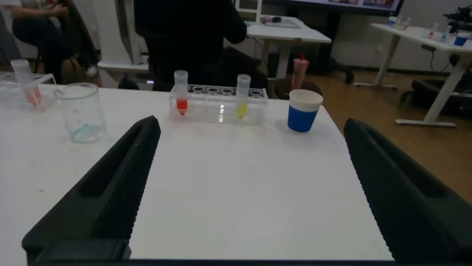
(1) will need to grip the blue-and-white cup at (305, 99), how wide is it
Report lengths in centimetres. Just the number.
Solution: 6.4
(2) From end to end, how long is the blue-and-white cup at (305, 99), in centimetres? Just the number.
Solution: 10.1
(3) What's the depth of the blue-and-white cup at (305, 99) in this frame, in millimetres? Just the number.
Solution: 581
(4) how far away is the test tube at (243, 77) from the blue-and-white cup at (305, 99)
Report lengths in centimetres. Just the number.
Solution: 15.9
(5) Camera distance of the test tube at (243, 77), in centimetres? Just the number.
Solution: 56.8
